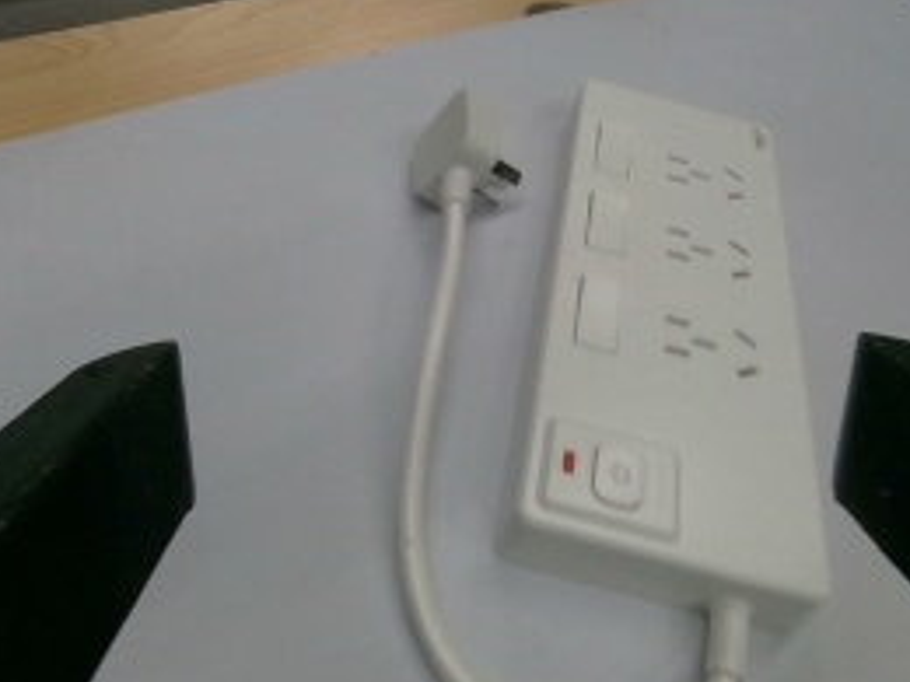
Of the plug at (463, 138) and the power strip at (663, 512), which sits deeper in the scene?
The plug, I'd say.
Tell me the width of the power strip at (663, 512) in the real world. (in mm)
Roughly 87 mm.
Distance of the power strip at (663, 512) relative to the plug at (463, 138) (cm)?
Around 14.6 cm.
